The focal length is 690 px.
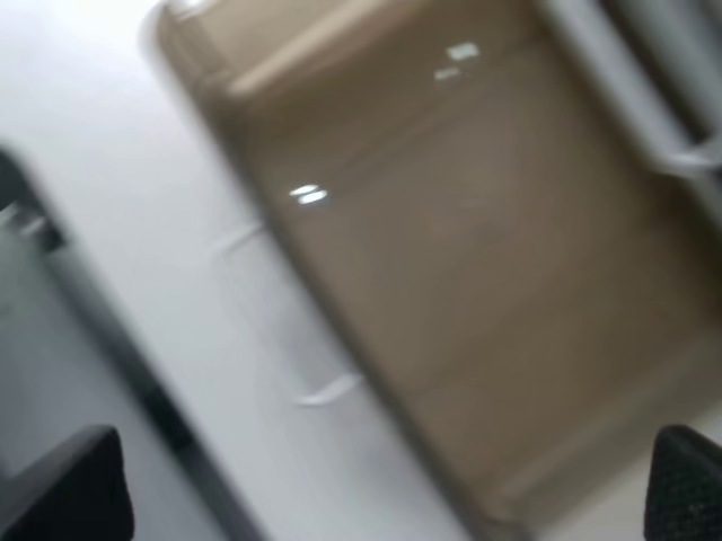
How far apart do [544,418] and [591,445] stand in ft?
0.09

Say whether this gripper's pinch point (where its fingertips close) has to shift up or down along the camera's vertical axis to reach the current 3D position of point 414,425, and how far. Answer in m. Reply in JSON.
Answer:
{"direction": "down", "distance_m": 0.058}

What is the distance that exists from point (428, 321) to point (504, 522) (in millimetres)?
118

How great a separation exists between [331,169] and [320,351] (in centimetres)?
10.6

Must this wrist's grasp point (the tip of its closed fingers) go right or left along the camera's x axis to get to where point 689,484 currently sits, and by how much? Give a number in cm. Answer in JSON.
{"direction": "right", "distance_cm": 4.5}

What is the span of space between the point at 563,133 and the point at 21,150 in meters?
0.32

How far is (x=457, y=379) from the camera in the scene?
39.1 centimetres

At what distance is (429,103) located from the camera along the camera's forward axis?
1.302 ft

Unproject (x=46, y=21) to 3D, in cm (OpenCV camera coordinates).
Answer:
(-19.1, -15.1, 41.8)

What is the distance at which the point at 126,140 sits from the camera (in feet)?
1.35

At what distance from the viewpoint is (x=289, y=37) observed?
1.251ft

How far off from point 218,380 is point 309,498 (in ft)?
0.28

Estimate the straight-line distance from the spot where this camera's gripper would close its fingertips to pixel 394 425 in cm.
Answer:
28.2

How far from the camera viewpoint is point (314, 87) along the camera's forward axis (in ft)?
1.31

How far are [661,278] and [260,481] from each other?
25.5 cm

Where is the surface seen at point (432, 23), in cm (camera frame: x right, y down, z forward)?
(4.0, -14.3, 39.7)

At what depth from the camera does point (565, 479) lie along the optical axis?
14.80 inches

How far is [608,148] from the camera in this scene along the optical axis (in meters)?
0.39

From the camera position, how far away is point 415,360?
392mm

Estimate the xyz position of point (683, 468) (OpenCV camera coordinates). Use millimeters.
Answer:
(47, 29, 102)

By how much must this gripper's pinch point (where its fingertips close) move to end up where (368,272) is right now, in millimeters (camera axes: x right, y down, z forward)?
(0, -30, 275)

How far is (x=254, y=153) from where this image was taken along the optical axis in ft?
1.31
